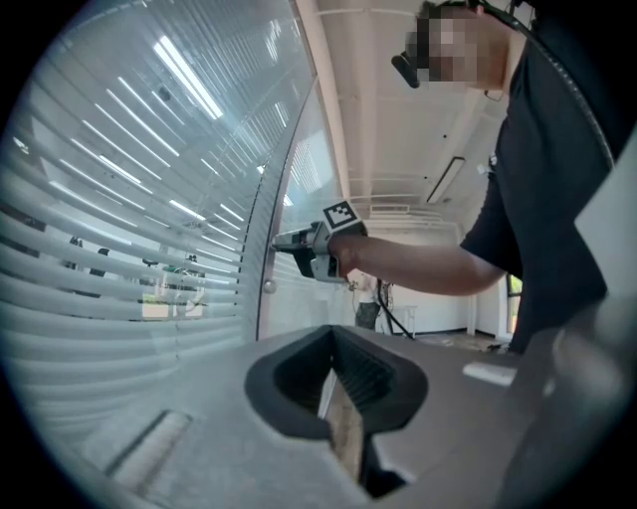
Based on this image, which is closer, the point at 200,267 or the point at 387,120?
the point at 200,267

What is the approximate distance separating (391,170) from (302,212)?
107.91 inches

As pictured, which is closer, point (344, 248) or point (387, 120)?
point (344, 248)

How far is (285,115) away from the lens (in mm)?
347

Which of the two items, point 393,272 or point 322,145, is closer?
point 393,272

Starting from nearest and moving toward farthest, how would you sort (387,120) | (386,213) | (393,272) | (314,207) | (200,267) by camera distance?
1. (200,267)
2. (393,272)
3. (314,207)
4. (387,120)
5. (386,213)

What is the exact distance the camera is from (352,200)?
3.387 m

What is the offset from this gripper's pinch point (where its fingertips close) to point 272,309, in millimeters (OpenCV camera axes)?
(-124, 84, 230)

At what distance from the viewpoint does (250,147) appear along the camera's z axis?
0.246m

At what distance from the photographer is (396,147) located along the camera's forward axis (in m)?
1.969

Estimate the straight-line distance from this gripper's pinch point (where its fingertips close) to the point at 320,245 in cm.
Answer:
17.0

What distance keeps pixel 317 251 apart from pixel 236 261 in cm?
14.5

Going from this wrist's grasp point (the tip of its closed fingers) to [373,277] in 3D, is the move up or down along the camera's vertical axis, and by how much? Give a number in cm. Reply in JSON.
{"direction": "down", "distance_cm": 24.3}

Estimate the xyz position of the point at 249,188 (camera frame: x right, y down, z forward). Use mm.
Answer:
(-138, -126, 262)

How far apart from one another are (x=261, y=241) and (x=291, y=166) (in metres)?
0.247

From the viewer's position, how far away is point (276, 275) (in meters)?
0.359

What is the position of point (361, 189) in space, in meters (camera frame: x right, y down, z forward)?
(0.915, -1.411, 3.117)

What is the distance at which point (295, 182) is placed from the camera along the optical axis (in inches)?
18.22

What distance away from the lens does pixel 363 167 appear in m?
2.444

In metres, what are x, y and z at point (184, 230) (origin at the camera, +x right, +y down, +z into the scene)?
(-0.175, -0.029, 0.154)

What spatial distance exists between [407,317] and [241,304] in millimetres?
3543

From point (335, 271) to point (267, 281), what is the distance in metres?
0.142

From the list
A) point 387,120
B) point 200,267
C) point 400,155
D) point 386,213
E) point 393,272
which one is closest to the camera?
point 200,267

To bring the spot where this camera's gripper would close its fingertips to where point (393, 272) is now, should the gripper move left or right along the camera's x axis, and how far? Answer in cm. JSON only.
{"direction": "right", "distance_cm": 11.7}

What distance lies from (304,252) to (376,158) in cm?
273.4

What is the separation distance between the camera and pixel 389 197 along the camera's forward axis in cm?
310.1

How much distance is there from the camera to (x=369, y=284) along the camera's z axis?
1.697m
